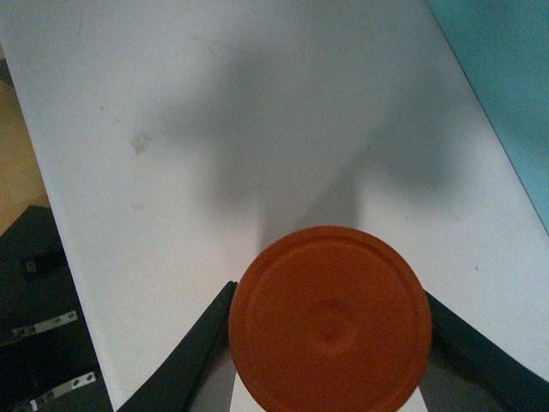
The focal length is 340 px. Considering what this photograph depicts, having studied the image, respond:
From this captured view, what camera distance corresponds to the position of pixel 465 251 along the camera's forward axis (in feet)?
0.539

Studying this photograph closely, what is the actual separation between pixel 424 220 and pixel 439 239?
1.2 centimetres

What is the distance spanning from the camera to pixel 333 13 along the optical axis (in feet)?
0.608

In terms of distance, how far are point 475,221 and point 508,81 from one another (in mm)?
65

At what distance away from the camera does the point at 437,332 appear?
7.4 centimetres

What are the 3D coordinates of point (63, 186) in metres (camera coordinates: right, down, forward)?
(-0.104, -0.012, 0.167)

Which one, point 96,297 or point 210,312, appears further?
point 96,297

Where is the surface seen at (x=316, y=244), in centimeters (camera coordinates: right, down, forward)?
(0.9, 0.8, 7.8)

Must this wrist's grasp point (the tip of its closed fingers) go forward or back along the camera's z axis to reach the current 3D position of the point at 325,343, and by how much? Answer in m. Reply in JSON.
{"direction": "back", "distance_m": 0.026}

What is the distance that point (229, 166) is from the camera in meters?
0.170

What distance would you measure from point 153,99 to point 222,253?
3.43 inches

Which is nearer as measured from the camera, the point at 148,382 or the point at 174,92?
the point at 148,382

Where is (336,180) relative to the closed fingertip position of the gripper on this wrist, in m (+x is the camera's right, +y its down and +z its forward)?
(0.023, -0.037, 0.068)

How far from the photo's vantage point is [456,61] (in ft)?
0.590

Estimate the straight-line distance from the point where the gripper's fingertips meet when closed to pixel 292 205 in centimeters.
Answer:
7.1

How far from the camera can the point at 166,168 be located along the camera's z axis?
16.8 centimetres

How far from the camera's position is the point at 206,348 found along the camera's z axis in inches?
2.75

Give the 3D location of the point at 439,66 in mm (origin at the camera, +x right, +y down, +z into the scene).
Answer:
(87, -76, 179)

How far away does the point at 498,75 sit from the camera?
146 mm

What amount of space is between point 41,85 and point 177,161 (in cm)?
8.5

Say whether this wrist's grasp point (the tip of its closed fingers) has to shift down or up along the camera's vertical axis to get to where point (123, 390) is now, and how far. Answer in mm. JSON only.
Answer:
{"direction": "down", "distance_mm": 59}

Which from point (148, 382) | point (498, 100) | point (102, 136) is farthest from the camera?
point (102, 136)

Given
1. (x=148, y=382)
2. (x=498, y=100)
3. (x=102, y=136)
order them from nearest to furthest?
(x=148, y=382) → (x=498, y=100) → (x=102, y=136)

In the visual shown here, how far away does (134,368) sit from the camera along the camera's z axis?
154 mm

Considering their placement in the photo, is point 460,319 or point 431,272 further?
point 431,272

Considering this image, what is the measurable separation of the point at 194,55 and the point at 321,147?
83 mm

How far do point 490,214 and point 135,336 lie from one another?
18.0 centimetres
